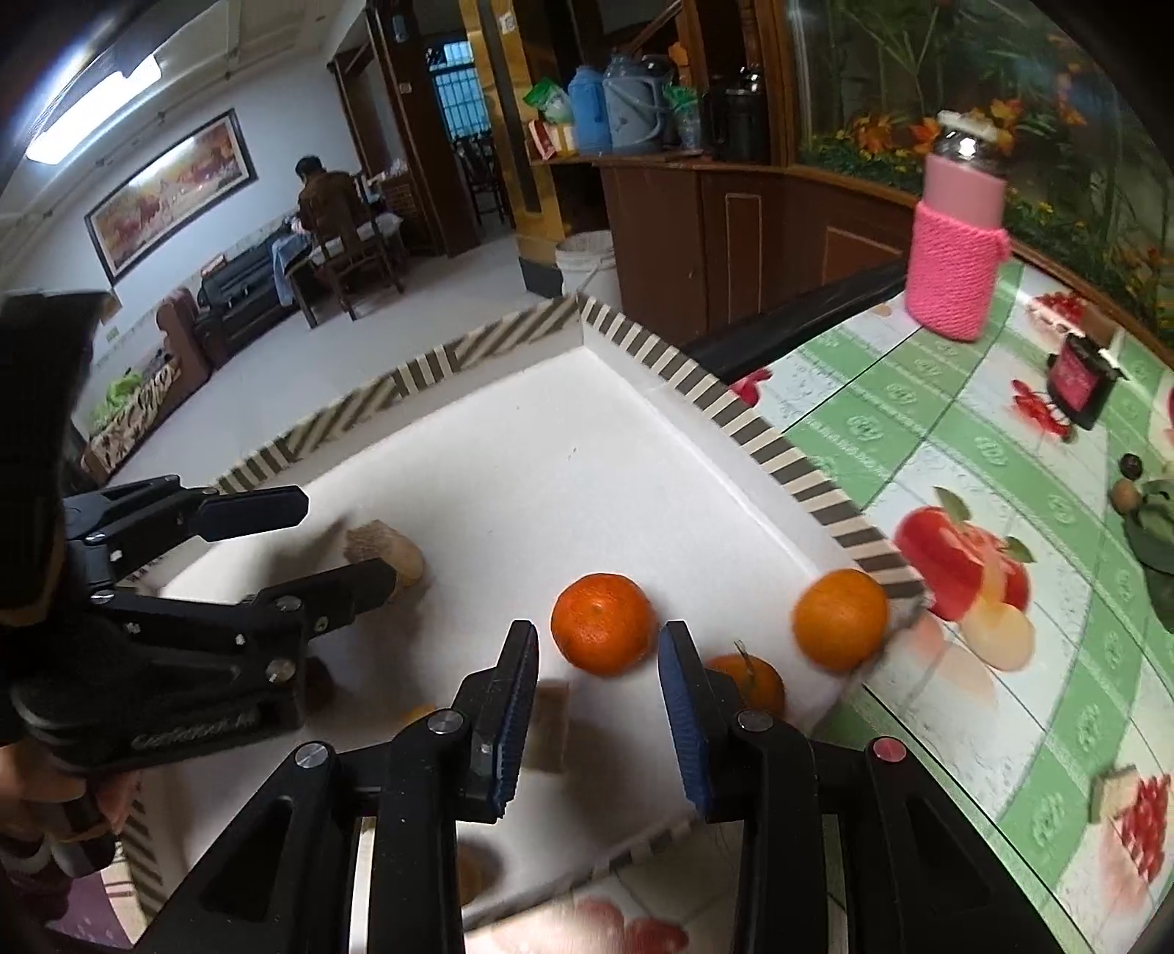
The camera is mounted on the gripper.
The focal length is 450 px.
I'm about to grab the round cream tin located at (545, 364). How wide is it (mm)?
not in this picture
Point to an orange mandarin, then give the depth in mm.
(603, 624), 133 millimetres
